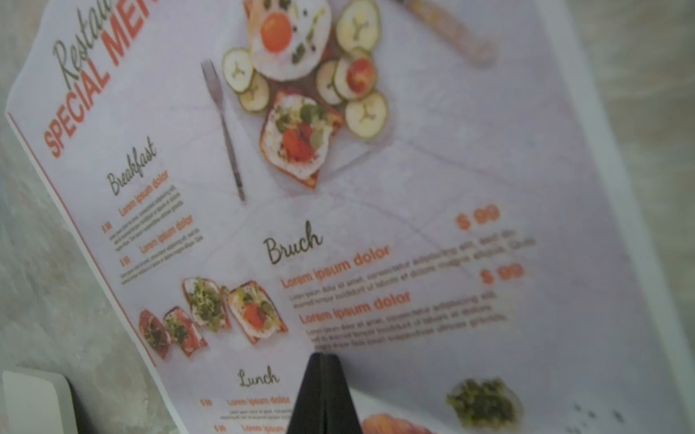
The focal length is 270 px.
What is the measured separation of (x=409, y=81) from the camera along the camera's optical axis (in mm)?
64

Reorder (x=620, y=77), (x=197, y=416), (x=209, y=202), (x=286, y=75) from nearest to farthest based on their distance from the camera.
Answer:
(x=620, y=77) < (x=286, y=75) < (x=209, y=202) < (x=197, y=416)

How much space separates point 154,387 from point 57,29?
17.1 cm

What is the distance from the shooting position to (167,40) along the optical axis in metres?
0.08

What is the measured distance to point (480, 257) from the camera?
0.227 feet

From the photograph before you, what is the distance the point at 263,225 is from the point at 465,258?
6.3 cm

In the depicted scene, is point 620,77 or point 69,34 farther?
point 69,34

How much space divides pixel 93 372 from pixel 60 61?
0.19m

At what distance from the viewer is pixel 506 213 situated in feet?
0.21

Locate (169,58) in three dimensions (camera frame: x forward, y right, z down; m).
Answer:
(0.086, -0.059, -0.049)

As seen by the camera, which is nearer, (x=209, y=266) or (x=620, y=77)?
(x=620, y=77)

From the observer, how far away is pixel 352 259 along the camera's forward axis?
0.269 feet

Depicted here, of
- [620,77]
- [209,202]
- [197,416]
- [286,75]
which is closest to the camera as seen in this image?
[620,77]

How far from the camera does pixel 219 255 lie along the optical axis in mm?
102

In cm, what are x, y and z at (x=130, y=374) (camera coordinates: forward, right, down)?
(16.2, -13.6, 9.2)

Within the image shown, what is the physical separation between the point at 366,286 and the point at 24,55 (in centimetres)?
17.5

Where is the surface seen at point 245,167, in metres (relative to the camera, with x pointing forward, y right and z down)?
(0.087, -0.034, -0.015)

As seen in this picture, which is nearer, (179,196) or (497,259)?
(497,259)

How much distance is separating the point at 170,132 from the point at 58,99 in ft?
0.23

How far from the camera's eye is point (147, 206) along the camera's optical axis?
4.31 inches

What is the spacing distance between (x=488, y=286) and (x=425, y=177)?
1.20 inches

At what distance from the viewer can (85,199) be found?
0.410ft

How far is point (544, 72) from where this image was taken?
0.06 m
